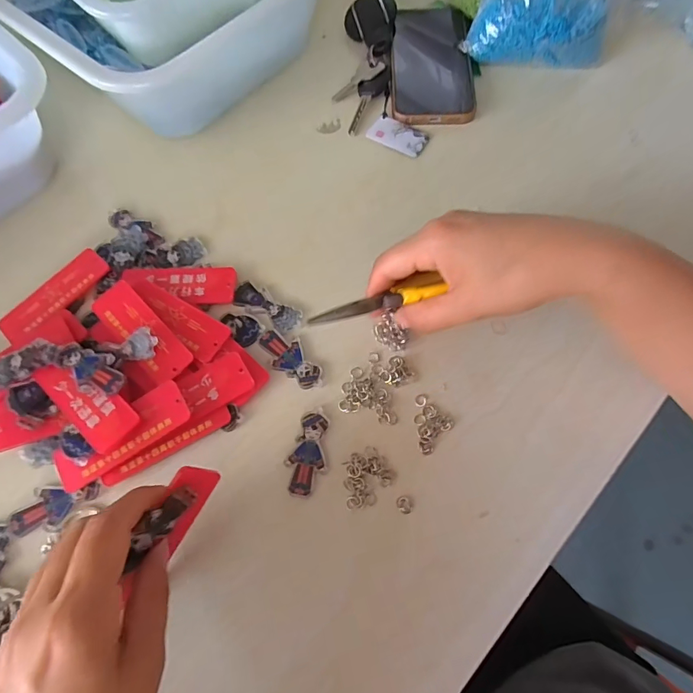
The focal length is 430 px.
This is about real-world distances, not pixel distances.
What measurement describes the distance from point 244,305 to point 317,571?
0.18 m

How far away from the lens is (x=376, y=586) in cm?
23.9

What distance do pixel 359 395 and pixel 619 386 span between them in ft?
0.54

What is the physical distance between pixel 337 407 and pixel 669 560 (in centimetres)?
100.6

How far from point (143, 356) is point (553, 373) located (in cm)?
27.0

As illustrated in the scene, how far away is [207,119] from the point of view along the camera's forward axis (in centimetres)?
37.0

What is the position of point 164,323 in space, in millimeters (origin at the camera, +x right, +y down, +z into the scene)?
(-125, -16, 293)

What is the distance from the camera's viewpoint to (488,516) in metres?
0.25

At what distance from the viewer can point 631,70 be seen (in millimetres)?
382

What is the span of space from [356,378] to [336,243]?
0.371 ft

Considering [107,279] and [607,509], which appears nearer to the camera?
[107,279]

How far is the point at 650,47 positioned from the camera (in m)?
0.38

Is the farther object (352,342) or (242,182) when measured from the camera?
(242,182)

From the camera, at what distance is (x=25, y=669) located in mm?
156

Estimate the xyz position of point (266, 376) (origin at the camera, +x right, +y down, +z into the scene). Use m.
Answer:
(-0.053, 0.020, 0.285)

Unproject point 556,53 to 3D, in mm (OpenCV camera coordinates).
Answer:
(187, -261, 380)

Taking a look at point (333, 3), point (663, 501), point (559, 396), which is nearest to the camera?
point (559, 396)

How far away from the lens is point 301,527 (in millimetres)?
251

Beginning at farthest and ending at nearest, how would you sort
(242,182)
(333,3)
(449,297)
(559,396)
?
1. (333,3)
2. (242,182)
3. (559,396)
4. (449,297)

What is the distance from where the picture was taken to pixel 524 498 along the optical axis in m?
0.25

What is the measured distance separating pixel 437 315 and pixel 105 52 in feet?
1.19

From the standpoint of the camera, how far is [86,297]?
1.027 ft
